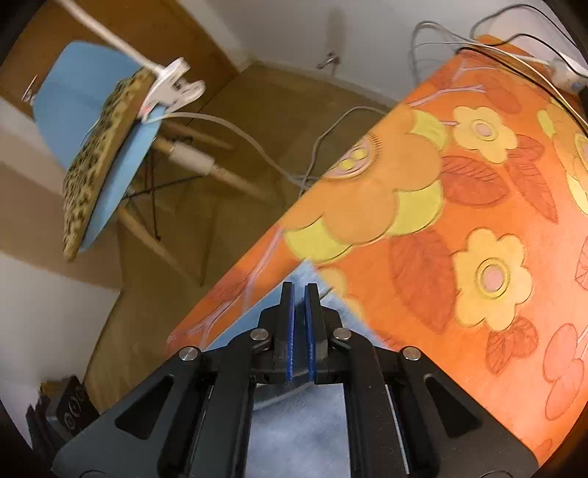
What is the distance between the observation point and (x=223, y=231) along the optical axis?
2.312ft

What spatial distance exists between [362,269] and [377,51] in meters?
0.590

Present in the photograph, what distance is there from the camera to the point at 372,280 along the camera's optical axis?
0.452ft

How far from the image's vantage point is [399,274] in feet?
0.430

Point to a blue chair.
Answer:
(74, 121)

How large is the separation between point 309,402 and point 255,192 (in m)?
0.515

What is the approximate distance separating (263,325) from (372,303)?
0.076 m

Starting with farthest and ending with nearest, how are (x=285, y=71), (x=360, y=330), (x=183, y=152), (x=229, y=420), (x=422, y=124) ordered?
1. (x=285, y=71)
2. (x=183, y=152)
3. (x=422, y=124)
4. (x=360, y=330)
5. (x=229, y=420)

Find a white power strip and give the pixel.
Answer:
(568, 72)

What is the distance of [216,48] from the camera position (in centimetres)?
88.4

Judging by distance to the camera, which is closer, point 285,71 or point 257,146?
point 257,146

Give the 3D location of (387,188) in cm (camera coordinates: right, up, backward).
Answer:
(6.7, 3.2, -15.4)

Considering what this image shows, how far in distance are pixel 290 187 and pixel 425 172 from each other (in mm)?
521

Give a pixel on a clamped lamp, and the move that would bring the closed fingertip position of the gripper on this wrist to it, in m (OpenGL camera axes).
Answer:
(173, 88), offset (-0.182, 0.249, -0.119)

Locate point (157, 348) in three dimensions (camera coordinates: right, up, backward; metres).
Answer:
(-0.553, -0.466, -0.698)

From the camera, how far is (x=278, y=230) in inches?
7.23

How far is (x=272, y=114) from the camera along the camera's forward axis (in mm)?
796

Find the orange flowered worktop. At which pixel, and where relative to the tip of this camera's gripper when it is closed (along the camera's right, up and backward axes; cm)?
(459, 206), offset (11.1, 5.4, 0.5)

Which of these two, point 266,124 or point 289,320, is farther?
point 266,124

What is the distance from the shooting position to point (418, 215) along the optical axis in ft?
0.450

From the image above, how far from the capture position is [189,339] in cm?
18.8
